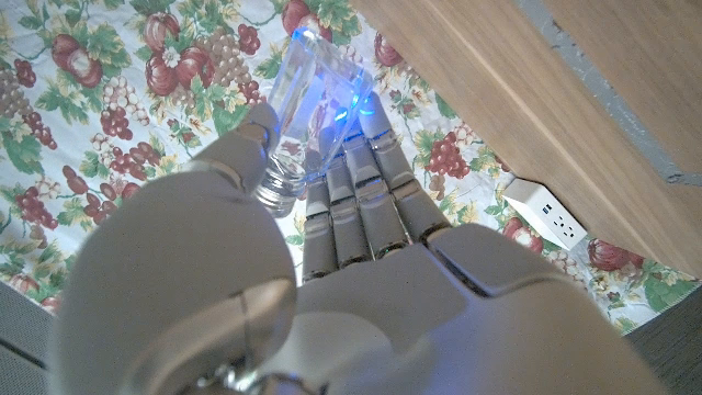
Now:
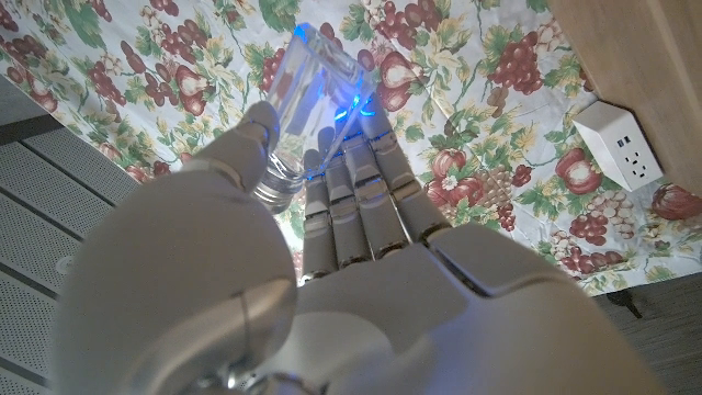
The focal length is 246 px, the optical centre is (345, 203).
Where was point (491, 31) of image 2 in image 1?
[419, 133]
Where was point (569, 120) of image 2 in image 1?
[500, 195]
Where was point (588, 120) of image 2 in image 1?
[514, 194]
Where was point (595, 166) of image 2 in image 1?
[533, 231]
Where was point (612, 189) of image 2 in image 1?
[554, 250]
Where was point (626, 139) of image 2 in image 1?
[549, 207]
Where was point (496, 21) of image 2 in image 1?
[421, 126]
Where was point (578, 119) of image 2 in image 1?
[506, 193]
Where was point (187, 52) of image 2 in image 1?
[137, 171]
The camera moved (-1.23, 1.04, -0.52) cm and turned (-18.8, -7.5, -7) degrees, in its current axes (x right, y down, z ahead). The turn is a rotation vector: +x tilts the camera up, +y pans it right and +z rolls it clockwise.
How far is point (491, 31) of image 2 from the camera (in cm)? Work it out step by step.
Same point in image 1: (419, 133)
Lens distortion: small, but non-square pixels can throw off triangulation
Depth by eye ≈ 39.8 cm
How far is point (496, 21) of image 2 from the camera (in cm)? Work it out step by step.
Same point in image 1: (421, 126)
Lens distortion: small, but non-square pixels can throw off triangulation
Depth by eye ≈ 39.2 cm
